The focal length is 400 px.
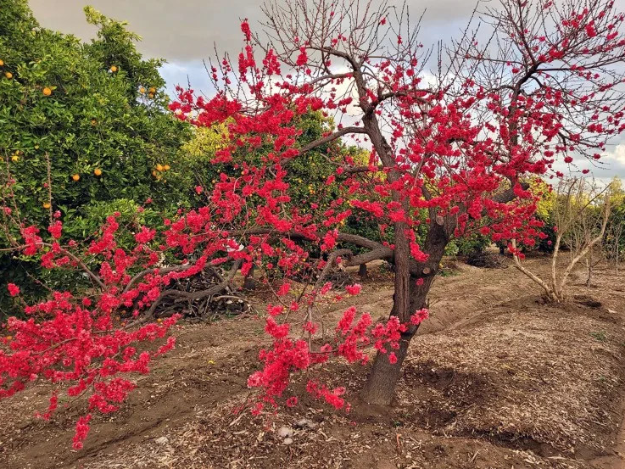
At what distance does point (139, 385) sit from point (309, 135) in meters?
8.55

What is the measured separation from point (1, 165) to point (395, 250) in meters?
6.27

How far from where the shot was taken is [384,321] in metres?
6.52

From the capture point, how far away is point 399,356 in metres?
4.99

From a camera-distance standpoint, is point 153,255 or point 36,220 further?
point 36,220

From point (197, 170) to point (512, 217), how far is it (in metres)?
7.78

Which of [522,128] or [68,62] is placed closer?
[522,128]

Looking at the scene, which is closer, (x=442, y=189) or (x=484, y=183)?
(x=484, y=183)

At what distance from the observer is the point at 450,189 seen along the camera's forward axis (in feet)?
13.9

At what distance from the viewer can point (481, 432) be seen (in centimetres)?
463

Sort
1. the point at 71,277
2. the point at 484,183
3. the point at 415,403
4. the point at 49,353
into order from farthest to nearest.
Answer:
1. the point at 71,277
2. the point at 415,403
3. the point at 484,183
4. the point at 49,353

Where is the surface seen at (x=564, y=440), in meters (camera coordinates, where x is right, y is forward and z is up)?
(2.94, 4.63, -2.41)

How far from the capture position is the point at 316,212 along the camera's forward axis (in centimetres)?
1108

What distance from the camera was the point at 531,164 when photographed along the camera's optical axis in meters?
4.46

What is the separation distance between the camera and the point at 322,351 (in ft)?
10.7

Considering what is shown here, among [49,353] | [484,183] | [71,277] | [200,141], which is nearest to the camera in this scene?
[49,353]

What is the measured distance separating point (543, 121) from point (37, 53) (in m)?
8.49

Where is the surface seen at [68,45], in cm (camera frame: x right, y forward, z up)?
(-485, 794, 376)

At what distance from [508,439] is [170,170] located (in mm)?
7350

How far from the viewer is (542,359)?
6636 mm

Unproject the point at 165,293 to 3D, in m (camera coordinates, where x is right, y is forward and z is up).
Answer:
(-1.40, 3.81, -0.56)

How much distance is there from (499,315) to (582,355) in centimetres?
266

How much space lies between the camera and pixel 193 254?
9.85 m
